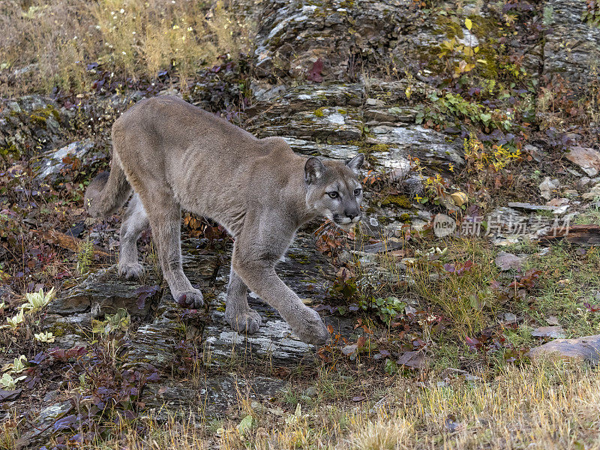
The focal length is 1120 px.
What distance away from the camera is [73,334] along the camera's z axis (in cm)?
1162

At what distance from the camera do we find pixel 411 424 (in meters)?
7.53

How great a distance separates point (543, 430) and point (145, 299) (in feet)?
21.3

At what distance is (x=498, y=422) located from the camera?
7.31 metres

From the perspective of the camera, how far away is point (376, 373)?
10703mm

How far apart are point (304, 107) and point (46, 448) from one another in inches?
347

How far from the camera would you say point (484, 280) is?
12.8 meters

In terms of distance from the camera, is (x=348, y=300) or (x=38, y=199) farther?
(x=38, y=199)

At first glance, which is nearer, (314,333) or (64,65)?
(314,333)

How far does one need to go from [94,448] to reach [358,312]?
4.37m

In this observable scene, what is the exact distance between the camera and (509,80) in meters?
18.3

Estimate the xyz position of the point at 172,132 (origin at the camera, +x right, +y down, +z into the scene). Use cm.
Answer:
(-145, -106, 1284)

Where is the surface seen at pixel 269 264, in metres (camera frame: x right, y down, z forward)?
(-0.31, 0.40, 11.37)

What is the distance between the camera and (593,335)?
34.6ft

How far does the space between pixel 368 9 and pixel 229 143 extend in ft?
23.6

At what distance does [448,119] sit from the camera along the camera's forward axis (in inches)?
653

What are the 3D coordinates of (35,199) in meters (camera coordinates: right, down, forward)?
(-3.78, -0.37, 16.08)

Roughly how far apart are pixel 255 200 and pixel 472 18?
9.00m

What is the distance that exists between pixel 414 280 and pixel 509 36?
781 centimetres

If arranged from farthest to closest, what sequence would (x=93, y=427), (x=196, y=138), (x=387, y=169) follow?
1. (x=387, y=169)
2. (x=196, y=138)
3. (x=93, y=427)

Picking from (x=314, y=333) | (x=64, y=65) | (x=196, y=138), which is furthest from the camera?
(x=64, y=65)

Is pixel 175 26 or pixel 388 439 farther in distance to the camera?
pixel 175 26

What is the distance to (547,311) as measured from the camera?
39.6ft
